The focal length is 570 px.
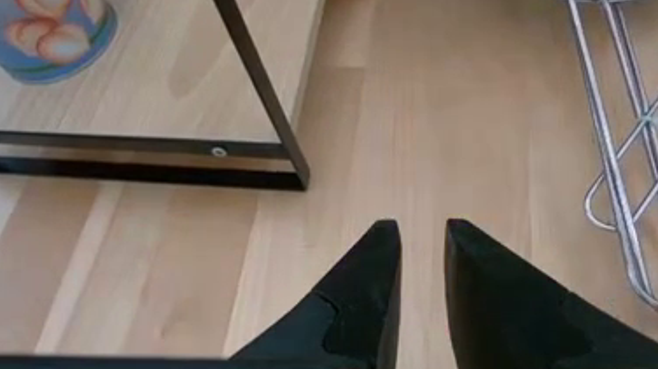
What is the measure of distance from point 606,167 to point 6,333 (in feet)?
1.00

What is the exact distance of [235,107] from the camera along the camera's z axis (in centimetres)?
28.3

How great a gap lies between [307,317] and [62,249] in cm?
28.2

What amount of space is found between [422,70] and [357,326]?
283mm

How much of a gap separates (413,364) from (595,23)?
22.5 cm

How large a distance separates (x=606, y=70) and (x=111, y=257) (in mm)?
289

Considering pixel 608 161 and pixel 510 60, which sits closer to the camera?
pixel 608 161

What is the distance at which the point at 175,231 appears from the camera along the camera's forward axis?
30.7 cm

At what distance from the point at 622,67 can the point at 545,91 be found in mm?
42

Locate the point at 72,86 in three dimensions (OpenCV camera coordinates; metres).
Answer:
(-0.137, -0.053, 0.308)

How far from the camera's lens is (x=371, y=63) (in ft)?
1.11

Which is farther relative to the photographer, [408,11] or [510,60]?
[408,11]

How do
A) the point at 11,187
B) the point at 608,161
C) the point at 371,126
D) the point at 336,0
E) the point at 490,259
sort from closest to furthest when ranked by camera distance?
the point at 490,259
the point at 608,161
the point at 371,126
the point at 11,187
the point at 336,0

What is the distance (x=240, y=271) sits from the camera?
0.949 feet

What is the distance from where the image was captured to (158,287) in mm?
293

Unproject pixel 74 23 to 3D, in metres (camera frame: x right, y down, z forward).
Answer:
(-0.132, -0.084, 0.297)

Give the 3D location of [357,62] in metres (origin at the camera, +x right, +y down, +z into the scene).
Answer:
(0.018, -0.075, 0.342)

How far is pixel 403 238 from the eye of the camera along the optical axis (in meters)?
0.28

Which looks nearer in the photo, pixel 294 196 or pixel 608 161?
pixel 608 161

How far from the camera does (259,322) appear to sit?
275 mm

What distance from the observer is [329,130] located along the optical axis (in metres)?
0.32

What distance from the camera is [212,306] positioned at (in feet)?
0.93

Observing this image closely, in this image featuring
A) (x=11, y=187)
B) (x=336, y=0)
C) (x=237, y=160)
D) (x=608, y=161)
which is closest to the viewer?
(x=608, y=161)
